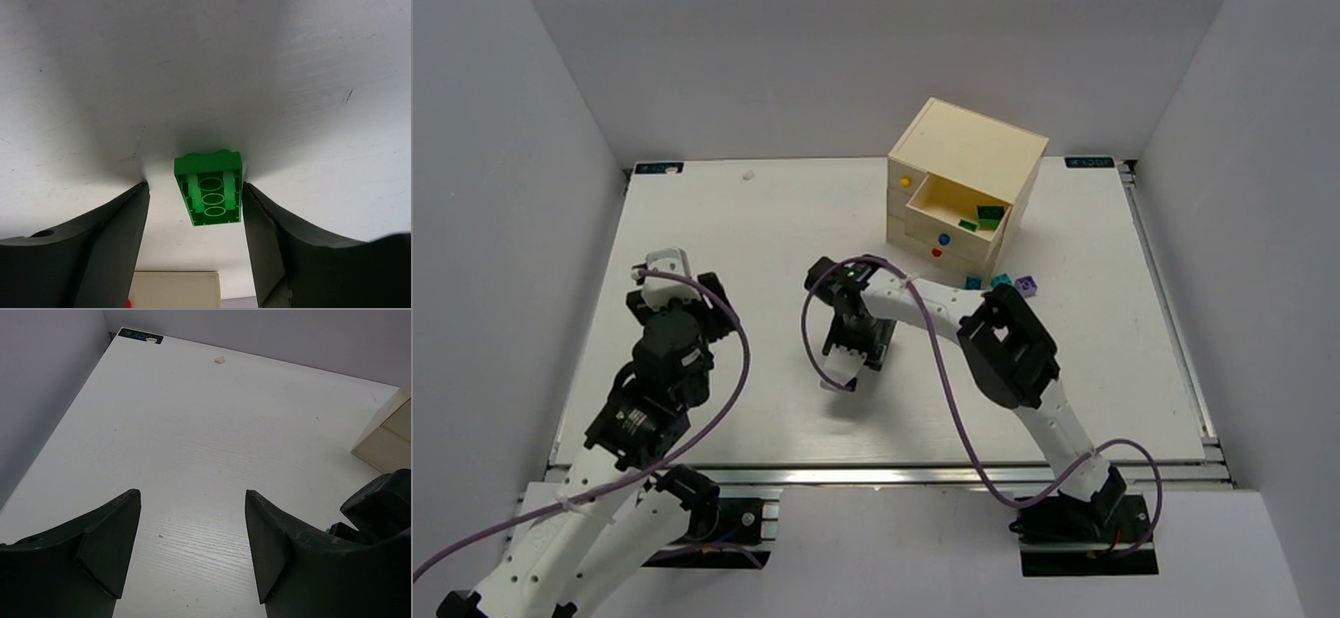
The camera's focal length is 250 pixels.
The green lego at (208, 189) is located 19 mm from the end effector's fingertips.
